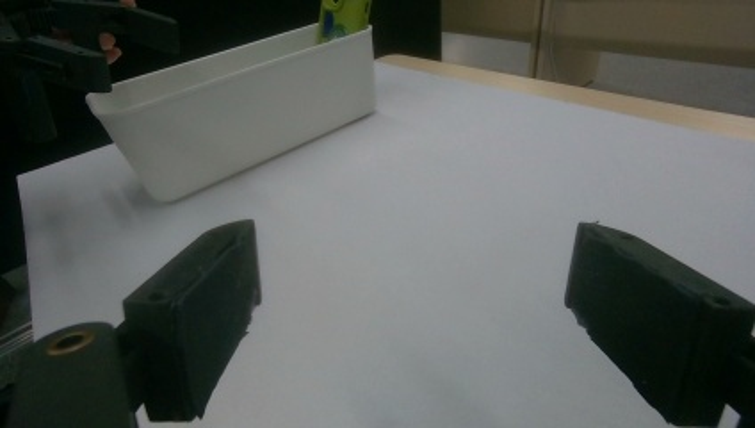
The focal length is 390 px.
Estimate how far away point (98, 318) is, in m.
0.259
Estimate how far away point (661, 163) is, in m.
0.313
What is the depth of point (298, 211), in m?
0.326
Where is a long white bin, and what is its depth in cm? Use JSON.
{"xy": [211, 115], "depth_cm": 34.3}
